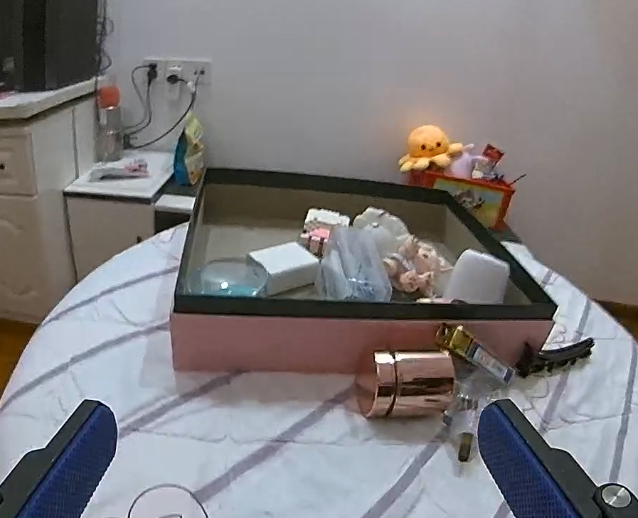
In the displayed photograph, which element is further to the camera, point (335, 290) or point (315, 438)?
point (335, 290)

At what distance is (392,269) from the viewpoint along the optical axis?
0.35 metres

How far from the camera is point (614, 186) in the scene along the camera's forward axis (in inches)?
60.83

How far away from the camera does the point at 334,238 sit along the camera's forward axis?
33.9cm

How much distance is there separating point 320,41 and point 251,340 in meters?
1.31

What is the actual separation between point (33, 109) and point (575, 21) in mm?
1780

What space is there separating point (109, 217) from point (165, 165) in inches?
10.68

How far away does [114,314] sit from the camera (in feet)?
0.99

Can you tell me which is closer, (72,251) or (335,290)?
(335,290)

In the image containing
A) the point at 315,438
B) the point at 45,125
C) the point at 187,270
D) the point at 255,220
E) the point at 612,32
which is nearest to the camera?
the point at 315,438

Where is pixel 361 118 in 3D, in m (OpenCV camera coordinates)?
(0.149, -0.482, 1.448)

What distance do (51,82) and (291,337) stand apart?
48.69 inches

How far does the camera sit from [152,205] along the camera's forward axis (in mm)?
1187

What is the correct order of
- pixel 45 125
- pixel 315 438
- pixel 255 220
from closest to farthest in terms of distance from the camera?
pixel 315 438 < pixel 255 220 < pixel 45 125

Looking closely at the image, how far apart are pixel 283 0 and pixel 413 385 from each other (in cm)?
137.1

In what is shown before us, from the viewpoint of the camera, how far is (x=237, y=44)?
1.32 metres

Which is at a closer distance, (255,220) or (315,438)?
(315,438)

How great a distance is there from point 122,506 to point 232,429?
79 millimetres

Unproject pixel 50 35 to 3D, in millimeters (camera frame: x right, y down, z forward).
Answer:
(-766, -667, 981)

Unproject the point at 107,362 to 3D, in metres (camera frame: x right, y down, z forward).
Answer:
(-0.137, 0.067, 0.257)

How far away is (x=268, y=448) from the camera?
0.742 feet

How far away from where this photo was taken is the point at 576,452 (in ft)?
0.80

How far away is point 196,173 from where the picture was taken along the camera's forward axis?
54.43 inches
